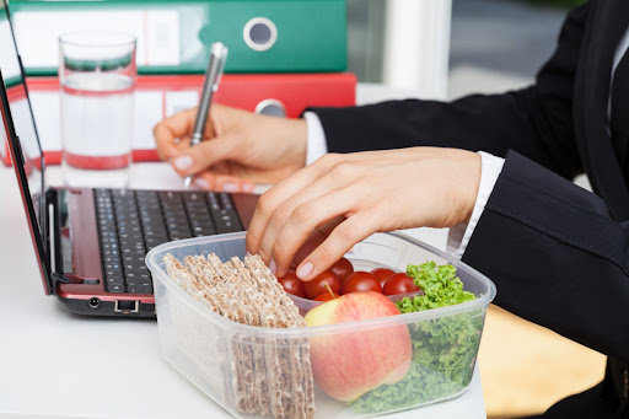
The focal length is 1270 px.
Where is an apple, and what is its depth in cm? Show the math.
Location: (358, 347)
Edge pixels: (345, 401), (371, 291)
Apparent size = √((371 − 345)² + (401 − 291)²) = 113 px
Actual size ≈ 6.5 cm
Depth = focal length × actual size ÷ apparent size = 1270 × 6.5 ÷ 113 = 73.1 cm
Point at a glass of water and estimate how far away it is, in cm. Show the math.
Location: (97, 107)
Edge pixels: (96, 31), (97, 187)
Apparent size = √((97 − 96)² + (187 − 31)²) = 156 px
Actual size ≈ 13.9 cm
Depth = focal length × actual size ÷ apparent size = 1270 × 13.9 ÷ 156 = 113.2 cm
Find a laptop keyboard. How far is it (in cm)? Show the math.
Location: (152, 229)
Edge pixels: (101, 250), (230, 197)
Apparent size = √((230 − 101)² + (250 − 197)²) = 139 px
Actual size ≈ 11.0 cm
Depth = focal length × actual size ÷ apparent size = 1270 × 11.0 ÷ 139 = 100.5 cm
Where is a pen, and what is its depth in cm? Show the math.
Location: (208, 93)
Edge pixels: (184, 187), (220, 43)
Apparent size = √((220 − 184)² + (187 − 43)²) = 148 px
Actual size ≈ 13.7 cm
Depth = focal length × actual size ÷ apparent size = 1270 × 13.7 ÷ 148 = 117.6 cm
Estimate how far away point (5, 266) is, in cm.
95.5
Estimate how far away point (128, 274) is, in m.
0.88
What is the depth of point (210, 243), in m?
0.86
